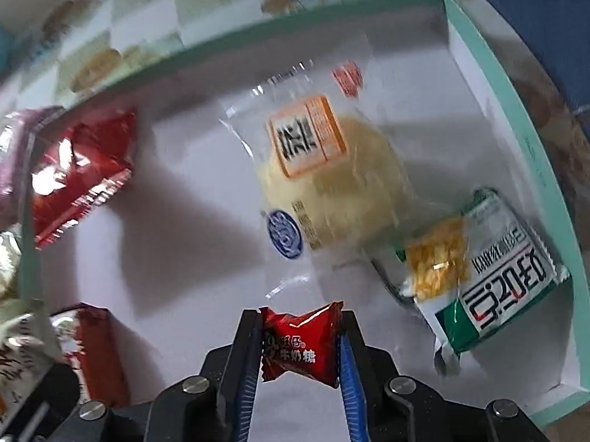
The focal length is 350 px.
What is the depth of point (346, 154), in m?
0.119
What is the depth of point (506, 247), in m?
0.122
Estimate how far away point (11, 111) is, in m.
0.256
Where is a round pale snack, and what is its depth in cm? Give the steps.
Pixel: (353, 197)
Edge pixels: (290, 214), (397, 156)
Size in pixels = √((397 - 290)² + (214 - 156)²) = 122 px
True size ≈ 4.6 cm
Depth = focal length · true size / size in pixels = 350 · 4.6 / 122 = 13.2 cm
